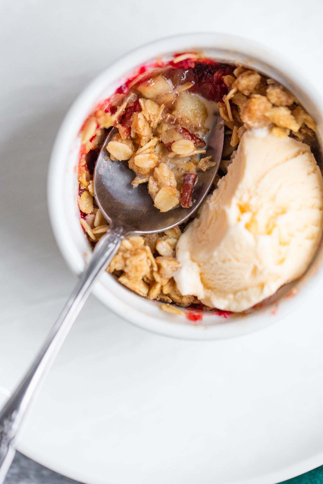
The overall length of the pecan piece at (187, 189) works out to 11 mm.
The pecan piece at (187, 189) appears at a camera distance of 210 mm.
